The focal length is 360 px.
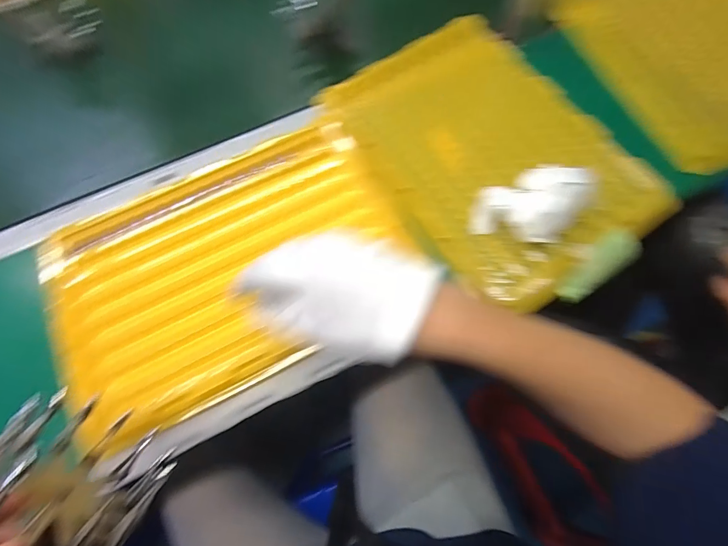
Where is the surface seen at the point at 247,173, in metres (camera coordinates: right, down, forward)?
(-0.141, -0.120, 0.437)

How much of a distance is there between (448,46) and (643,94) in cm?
26.6

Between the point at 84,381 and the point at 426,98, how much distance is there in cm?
49.7

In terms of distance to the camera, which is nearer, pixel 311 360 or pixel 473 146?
pixel 311 360

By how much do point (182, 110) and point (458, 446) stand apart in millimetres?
924

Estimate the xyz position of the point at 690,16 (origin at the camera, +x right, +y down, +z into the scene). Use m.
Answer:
(0.435, -0.342, 0.481)

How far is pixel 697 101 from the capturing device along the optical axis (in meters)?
0.458

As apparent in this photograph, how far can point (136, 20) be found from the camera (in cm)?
69.9

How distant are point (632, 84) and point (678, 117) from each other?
0.240 feet

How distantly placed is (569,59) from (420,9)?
0.353 meters

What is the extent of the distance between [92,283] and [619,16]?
0.755 m

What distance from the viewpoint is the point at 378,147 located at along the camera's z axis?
443 mm

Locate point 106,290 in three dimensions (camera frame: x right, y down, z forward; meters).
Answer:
(-0.274, 0.018, 0.383)

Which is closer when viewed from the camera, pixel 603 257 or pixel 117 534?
pixel 117 534

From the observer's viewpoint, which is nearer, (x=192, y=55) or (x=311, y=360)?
(x=311, y=360)

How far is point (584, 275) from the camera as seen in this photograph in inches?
15.16

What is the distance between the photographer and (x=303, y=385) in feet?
1.199

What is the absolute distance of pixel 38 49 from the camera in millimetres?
523

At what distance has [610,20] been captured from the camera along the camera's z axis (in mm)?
507

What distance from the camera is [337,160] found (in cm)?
43.5

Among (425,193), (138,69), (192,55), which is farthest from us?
(192,55)

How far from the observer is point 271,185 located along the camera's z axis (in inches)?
17.00

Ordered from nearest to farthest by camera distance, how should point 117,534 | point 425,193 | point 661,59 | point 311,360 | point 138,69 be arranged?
point 117,534, point 311,360, point 425,193, point 661,59, point 138,69
